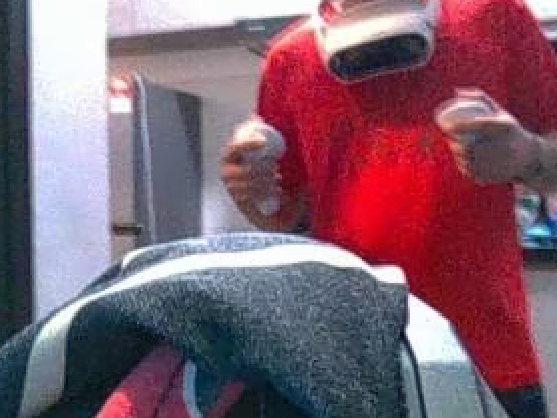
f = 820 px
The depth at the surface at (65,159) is 116.3 cm.
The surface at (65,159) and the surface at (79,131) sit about 6.0 cm from each other.
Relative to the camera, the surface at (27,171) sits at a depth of 107.6 cm.
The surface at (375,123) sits 110.9 cm from the camera.
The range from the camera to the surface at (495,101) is 110.2 cm.
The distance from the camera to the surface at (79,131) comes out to 120.2 cm.
